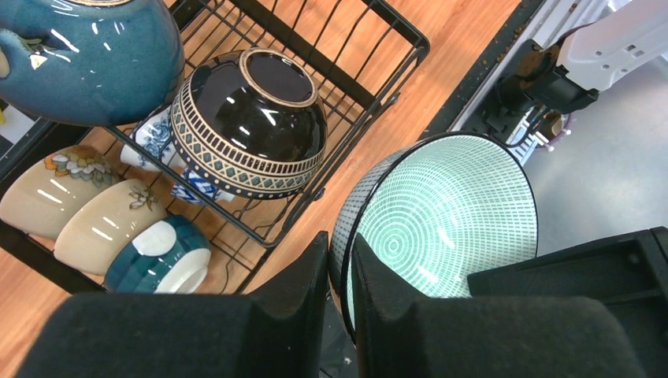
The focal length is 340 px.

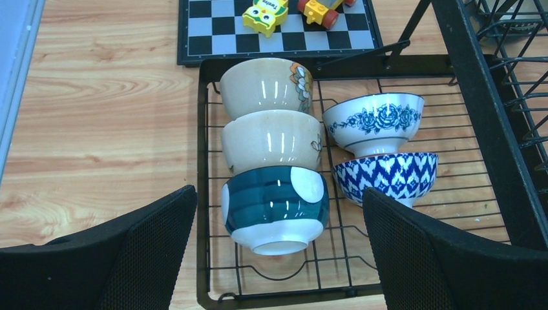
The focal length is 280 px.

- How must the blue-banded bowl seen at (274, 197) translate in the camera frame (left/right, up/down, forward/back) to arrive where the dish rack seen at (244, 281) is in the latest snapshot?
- left 0.038 m, down 0.113 m, forward 0.085 m
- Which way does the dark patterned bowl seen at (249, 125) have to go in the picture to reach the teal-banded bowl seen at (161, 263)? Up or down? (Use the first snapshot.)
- down
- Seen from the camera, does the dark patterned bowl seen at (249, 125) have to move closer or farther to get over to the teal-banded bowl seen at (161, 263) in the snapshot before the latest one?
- farther
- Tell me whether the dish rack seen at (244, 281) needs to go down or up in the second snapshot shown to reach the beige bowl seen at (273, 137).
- up
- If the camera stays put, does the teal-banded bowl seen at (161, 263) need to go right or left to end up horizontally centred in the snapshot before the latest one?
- right
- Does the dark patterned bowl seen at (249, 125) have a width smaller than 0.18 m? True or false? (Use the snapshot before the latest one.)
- true
